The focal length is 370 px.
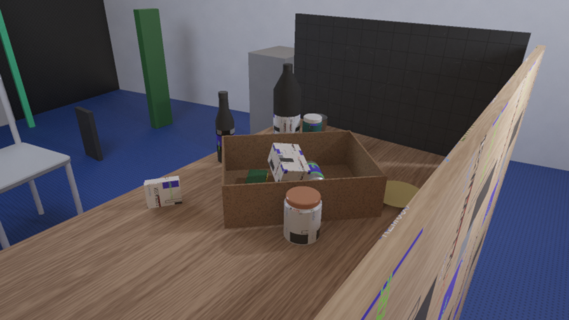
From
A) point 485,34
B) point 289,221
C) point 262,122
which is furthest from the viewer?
point 262,122

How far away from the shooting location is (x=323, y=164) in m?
1.209

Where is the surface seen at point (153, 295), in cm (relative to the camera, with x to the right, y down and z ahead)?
(-25.2, 26.1, 71.7)

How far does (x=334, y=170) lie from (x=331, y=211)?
0.890 ft

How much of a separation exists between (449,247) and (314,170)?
23.89 inches

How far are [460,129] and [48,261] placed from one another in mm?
1221

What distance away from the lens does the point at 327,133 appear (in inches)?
45.76

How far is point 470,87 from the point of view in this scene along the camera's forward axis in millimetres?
1180

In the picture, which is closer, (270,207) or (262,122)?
(270,207)

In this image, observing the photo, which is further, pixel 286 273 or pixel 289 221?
pixel 289 221

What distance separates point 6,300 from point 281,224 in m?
0.574

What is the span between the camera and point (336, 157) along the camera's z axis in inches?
47.43

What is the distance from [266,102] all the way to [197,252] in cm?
177.6

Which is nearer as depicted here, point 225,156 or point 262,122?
point 225,156

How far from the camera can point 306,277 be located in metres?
0.765

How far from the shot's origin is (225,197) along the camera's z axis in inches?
34.19

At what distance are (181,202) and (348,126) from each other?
771 millimetres

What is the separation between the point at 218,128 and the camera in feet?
3.838

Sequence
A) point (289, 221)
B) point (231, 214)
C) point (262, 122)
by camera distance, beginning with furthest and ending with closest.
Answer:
point (262, 122) → point (231, 214) → point (289, 221)

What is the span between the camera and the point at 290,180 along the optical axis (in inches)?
37.70

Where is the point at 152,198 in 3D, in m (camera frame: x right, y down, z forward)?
(-0.344, 0.100, 0.968)

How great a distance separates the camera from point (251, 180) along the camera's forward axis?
105.5 cm

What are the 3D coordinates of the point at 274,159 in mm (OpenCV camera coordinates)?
(-28, -1, 1001)
